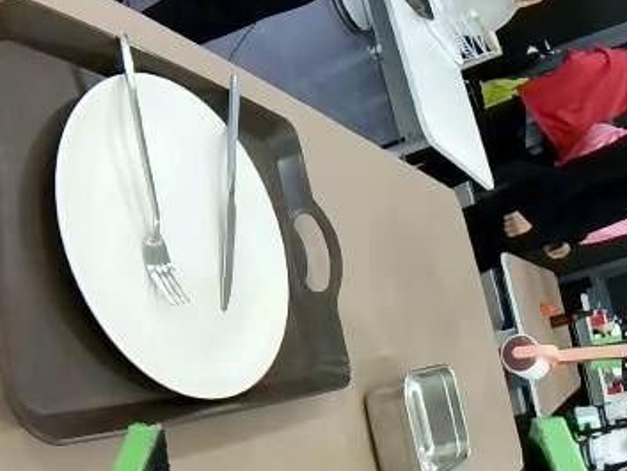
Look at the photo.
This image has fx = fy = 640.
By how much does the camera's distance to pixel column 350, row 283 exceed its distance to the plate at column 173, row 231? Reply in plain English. Close to 26.9 cm.
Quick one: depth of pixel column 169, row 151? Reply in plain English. 50.5 cm from the camera.
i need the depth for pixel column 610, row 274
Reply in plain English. Somewhere near 421.3 cm.
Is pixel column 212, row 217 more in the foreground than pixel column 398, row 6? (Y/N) Y
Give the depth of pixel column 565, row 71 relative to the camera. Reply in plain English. I'd estimate 260.7 cm.
